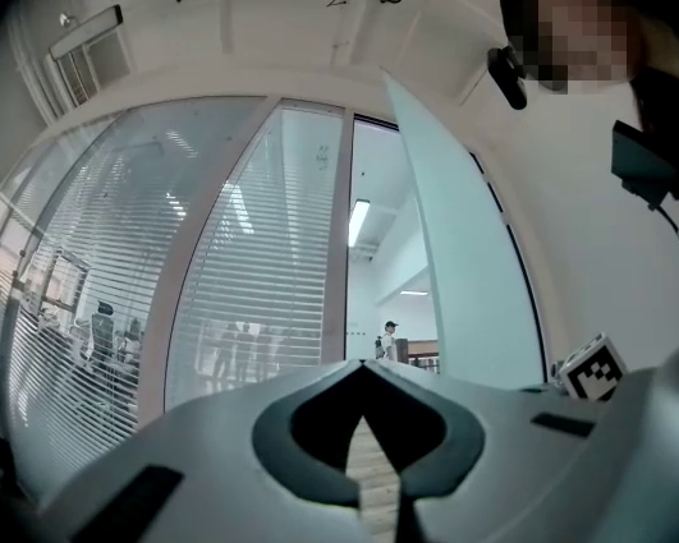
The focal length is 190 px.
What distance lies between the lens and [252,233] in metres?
0.545

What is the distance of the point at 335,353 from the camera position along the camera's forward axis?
44.6cm

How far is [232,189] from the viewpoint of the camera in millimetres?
589

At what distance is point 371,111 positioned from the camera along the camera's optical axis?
3.047ft

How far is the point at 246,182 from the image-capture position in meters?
0.610

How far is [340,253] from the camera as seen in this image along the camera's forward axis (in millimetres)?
546

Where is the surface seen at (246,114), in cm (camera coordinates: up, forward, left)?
(77.2, 76.6, 48.9)

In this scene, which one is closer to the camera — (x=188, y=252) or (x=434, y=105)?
(x=188, y=252)

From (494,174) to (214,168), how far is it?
154.0cm

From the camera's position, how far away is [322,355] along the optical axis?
1.458ft

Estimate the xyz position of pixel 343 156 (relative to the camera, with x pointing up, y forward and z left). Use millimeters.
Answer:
(472, 720, -7)

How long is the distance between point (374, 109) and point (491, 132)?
1.136 meters

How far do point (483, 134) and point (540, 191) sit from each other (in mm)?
881

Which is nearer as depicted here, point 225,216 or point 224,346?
point 224,346

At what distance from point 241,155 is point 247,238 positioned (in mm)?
391

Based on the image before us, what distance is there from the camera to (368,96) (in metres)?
1.032

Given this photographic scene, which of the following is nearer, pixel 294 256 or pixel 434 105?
pixel 294 256
